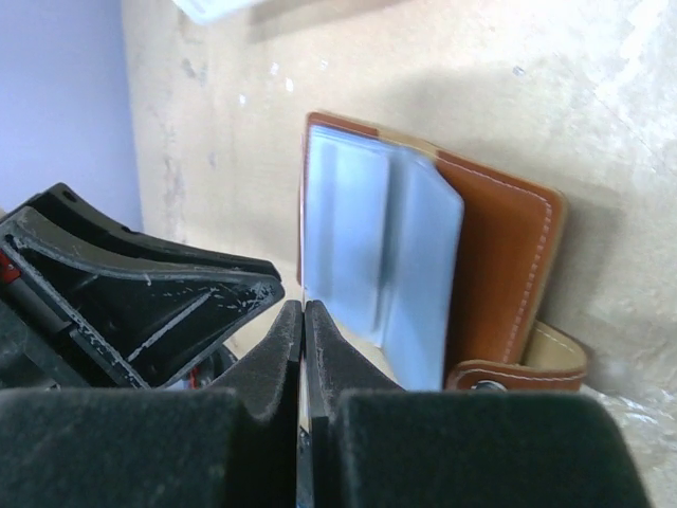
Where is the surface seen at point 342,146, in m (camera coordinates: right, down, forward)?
(0.001, -0.050, 0.216)

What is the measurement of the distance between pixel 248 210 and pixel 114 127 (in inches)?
17.86

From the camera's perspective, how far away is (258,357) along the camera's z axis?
9.5 centimetres

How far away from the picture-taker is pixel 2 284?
0.175 meters

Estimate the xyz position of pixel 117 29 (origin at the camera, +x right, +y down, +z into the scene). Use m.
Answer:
(-0.321, -0.327, 0.648)

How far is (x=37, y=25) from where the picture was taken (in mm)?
593

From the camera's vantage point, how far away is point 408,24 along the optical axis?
0.187m

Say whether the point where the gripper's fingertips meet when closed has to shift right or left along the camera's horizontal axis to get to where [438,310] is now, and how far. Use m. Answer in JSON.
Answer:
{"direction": "right", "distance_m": 0.044}

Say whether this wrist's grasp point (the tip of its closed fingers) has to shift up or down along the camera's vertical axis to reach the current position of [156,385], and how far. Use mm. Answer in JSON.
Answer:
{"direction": "down", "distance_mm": 45}

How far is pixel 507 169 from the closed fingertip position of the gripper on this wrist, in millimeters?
83

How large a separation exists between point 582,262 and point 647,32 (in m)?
0.063

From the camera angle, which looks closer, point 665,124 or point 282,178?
point 665,124

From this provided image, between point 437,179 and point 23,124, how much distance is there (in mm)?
670

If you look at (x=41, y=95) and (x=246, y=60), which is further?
(x=41, y=95)

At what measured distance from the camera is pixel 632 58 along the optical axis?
125mm

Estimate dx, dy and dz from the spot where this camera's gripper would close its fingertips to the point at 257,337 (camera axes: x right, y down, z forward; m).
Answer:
(-0.056, 0.051, 0.229)

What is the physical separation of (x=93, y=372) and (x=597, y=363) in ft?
0.628

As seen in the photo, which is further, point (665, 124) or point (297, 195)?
point (297, 195)

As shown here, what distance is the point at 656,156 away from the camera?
0.123 metres

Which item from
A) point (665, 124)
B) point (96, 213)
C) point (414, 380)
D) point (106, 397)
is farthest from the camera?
point (96, 213)

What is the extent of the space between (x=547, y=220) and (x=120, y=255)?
0.565 ft

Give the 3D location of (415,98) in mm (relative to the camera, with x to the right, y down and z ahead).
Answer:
(31, -63, 190)

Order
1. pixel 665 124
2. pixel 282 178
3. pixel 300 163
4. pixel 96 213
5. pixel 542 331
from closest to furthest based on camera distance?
pixel 665 124 → pixel 542 331 → pixel 96 213 → pixel 300 163 → pixel 282 178

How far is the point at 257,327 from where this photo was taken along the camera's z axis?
1.238 feet

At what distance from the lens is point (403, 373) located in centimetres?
18.9

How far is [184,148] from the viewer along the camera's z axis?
1.512 feet

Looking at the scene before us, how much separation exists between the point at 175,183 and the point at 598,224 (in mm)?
462
